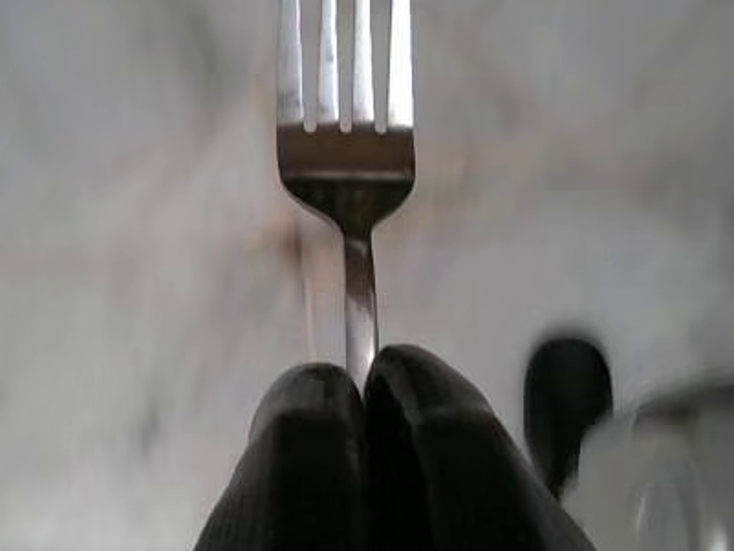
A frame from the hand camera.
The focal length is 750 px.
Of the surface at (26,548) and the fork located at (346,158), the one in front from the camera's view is the fork located at (346,158).
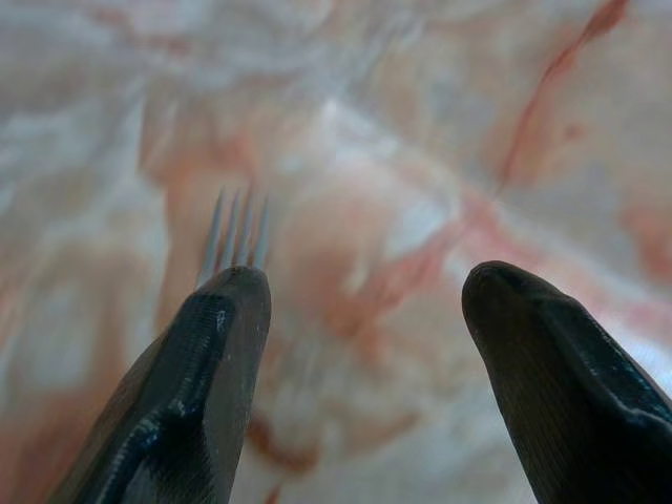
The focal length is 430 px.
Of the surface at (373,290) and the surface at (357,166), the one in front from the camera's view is the surface at (373,290).
